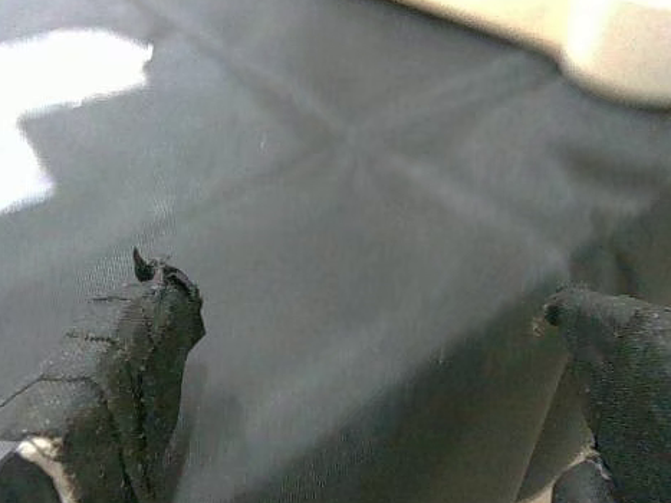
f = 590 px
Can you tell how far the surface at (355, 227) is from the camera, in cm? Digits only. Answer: 15.2
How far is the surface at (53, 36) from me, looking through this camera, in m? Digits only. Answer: 0.221
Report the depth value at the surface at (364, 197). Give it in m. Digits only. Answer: 0.161
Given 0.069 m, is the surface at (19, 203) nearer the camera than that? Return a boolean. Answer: False
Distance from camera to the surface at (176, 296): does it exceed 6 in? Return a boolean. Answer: False
